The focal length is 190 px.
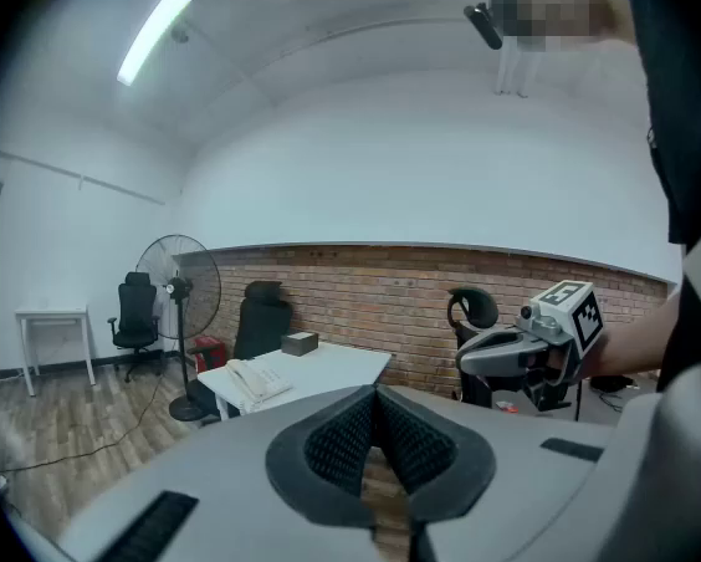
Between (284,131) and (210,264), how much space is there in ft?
5.050

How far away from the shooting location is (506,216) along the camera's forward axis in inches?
32.43

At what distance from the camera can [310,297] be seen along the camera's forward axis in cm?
135.0

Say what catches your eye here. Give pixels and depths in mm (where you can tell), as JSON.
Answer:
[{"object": "floor fan", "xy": [177, 282]}, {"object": "telephone", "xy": [256, 378], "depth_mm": 546}]

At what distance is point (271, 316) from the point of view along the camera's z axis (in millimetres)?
1317

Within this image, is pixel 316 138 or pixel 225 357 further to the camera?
pixel 225 357

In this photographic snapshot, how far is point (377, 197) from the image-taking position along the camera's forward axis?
1.095 metres

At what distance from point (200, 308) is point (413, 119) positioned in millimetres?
2691

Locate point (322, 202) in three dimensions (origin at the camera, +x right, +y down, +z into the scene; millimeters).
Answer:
(-195, -534, 1231)

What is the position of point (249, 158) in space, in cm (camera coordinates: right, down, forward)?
(-102.0, -120.7, 160.3)

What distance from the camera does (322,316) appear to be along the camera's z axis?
1301 millimetres

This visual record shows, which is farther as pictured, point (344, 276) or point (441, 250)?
point (344, 276)

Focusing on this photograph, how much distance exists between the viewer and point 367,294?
3.929 feet

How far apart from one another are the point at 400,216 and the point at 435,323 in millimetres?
667

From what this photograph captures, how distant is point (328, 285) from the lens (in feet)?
4.277

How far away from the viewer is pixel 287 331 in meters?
1.277

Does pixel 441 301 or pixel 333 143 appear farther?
pixel 333 143

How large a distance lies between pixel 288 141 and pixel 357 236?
116.1 centimetres
